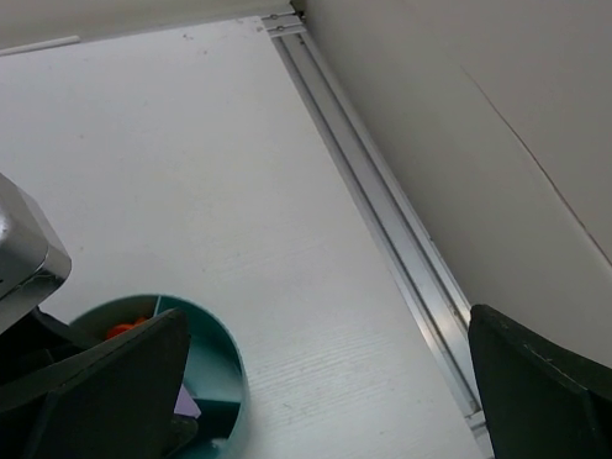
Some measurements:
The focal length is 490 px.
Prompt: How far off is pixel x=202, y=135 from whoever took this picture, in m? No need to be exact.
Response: Maybe 0.59 m.

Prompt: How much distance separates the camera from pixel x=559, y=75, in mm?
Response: The depth is 345 mm.

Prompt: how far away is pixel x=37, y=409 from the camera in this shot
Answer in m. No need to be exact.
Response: Its depth is about 0.08 m.

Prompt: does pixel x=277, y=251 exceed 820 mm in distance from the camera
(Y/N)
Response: N

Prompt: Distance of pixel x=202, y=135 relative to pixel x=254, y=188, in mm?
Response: They're about 101 mm apart.

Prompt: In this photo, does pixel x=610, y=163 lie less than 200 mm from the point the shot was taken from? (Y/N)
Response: N

